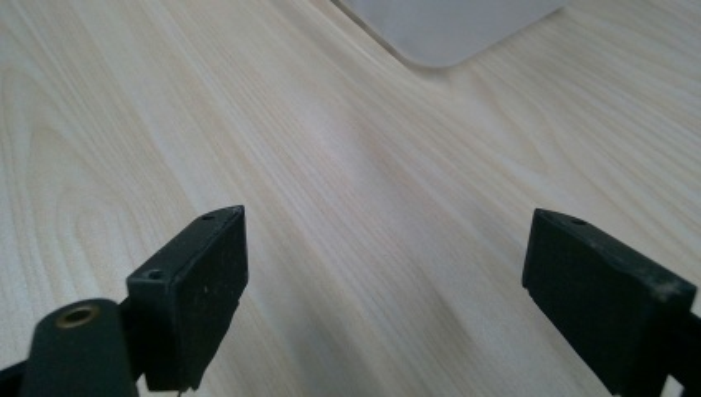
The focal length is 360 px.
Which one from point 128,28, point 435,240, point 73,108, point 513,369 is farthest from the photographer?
point 128,28

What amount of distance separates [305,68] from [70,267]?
5.13 inches

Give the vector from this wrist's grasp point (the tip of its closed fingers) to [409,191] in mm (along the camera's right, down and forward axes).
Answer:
(16, -10, 37)

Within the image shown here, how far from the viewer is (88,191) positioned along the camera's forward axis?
14.1 cm

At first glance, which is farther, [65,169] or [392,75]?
[392,75]

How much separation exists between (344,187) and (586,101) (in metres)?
0.14

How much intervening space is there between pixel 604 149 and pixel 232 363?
0.597 feet

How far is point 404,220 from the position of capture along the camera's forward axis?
0.14 meters

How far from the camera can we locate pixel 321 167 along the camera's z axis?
0.15 meters

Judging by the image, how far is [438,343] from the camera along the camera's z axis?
0.12 m

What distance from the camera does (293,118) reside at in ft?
0.54

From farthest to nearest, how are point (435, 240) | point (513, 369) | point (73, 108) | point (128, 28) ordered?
point (128, 28) → point (73, 108) → point (435, 240) → point (513, 369)

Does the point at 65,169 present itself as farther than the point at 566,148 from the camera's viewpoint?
No

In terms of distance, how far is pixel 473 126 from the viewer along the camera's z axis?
170 millimetres

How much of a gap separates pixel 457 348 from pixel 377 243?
0.147ft

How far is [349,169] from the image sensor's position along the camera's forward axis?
0.503ft

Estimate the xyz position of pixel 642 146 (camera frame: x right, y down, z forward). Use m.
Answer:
(0.139, -0.025, 0.170)

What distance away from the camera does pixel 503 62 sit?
193 mm

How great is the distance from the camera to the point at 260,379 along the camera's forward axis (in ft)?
0.37

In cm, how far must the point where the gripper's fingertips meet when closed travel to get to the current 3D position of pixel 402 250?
3.0

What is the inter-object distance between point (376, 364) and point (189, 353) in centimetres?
6.9

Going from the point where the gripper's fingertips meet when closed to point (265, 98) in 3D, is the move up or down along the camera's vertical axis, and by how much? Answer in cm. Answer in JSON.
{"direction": "up", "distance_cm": 5.4}

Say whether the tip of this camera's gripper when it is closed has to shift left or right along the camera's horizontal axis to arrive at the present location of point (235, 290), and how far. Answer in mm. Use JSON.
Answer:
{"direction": "left", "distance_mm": 36}

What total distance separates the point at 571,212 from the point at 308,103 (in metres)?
0.12

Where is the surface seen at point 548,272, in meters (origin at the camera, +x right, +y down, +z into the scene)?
(0.047, 0.017, 0.084)

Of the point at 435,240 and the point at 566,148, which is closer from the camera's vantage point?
the point at 435,240

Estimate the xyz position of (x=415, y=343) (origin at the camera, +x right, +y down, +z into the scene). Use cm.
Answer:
(2.2, 4.9, 12.0)
